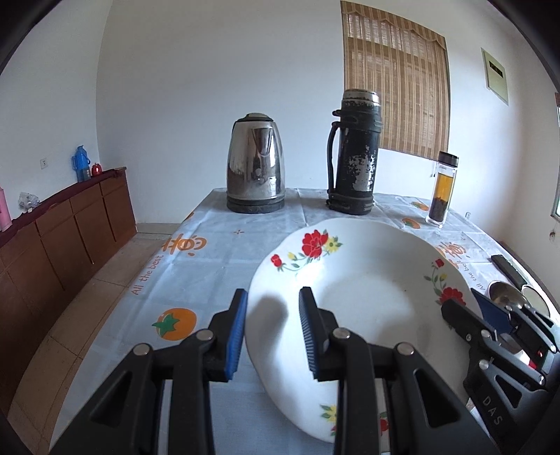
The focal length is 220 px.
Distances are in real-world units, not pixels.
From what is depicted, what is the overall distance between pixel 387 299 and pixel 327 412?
97 mm

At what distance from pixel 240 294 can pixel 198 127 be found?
187.5 centimetres

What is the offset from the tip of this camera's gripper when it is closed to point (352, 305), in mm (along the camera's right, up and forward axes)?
(57, -13, 11)

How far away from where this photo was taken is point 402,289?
14.7 centimetres

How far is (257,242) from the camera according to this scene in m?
0.40

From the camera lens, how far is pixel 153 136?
1611mm

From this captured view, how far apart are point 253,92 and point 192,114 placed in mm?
555

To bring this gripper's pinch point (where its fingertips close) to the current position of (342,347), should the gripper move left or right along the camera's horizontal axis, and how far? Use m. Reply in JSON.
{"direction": "right", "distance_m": 0.026}

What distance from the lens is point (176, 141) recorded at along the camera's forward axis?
1638 millimetres

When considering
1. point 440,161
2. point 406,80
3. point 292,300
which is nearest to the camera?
point 292,300

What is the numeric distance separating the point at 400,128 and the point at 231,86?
1.51 meters

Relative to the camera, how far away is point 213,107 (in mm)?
1489

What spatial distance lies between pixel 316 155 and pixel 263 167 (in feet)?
4.35

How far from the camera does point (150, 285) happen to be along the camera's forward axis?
0.919 ft

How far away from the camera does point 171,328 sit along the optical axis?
21.9 cm

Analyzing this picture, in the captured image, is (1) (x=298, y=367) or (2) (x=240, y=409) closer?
(1) (x=298, y=367)

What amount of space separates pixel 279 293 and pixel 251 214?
40.7 centimetres

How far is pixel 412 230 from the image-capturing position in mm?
460

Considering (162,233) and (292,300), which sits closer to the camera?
(292,300)

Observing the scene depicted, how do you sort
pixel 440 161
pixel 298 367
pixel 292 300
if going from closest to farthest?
pixel 298 367
pixel 292 300
pixel 440 161

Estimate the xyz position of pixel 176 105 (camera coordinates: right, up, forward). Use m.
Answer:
(-0.852, 1.177, 1.472)

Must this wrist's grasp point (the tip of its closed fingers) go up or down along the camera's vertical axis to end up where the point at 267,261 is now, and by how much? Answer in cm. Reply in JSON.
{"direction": "up", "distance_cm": 2.0}

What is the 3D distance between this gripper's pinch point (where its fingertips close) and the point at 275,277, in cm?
1.2

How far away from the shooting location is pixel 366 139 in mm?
441

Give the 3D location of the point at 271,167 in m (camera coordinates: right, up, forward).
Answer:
(-0.005, 0.177, 0.504)

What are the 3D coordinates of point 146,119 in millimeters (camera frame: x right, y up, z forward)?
(-1195, 1131, 1526)

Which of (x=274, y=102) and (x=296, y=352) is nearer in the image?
(x=296, y=352)
